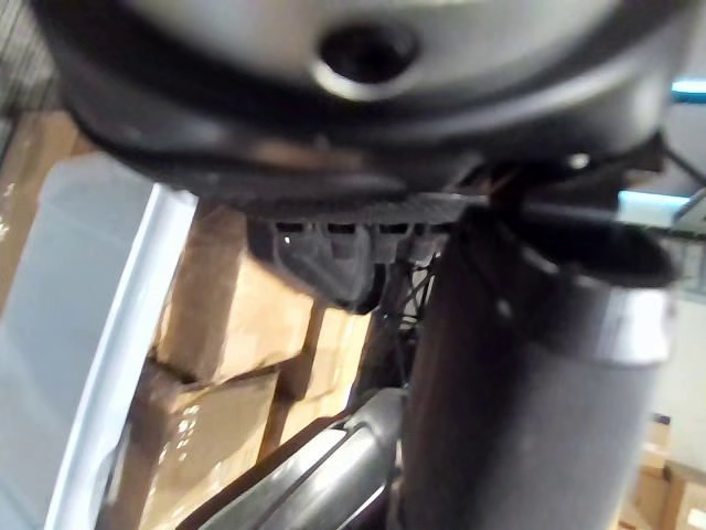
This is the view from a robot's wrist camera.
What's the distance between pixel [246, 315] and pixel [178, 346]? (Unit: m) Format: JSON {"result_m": 0.068}
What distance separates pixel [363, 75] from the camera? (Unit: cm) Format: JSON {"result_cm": 4.4}
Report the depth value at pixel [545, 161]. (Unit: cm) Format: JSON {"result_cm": 5.1}
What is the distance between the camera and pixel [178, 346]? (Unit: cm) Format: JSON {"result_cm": 32.1}
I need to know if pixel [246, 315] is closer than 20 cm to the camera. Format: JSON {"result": false}
